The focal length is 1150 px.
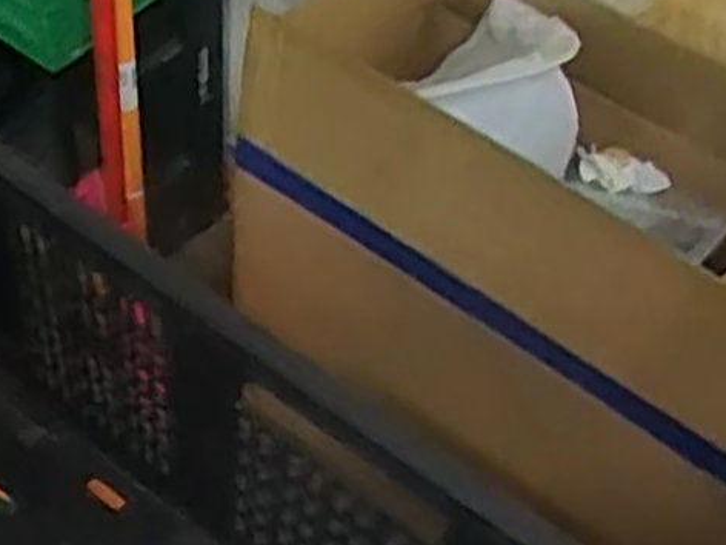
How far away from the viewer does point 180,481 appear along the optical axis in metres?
0.658

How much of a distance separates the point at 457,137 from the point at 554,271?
0.438 ft

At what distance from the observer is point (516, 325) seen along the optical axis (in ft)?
3.294

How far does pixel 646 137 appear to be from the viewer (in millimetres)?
1128

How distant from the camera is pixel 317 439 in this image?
1.725ft

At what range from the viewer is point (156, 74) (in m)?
1.419

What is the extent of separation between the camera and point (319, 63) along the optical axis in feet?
3.312

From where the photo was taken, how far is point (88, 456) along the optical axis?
720 mm

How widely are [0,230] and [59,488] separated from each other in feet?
0.540

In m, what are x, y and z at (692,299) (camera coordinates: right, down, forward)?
(0.242, 0.023, 0.892)

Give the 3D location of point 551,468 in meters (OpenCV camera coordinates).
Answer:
(0.164, 0.173, 1.020)

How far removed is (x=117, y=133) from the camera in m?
1.147

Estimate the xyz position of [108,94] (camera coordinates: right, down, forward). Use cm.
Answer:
(-24.6, -17.0, 111.8)

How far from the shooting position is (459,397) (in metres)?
1.064
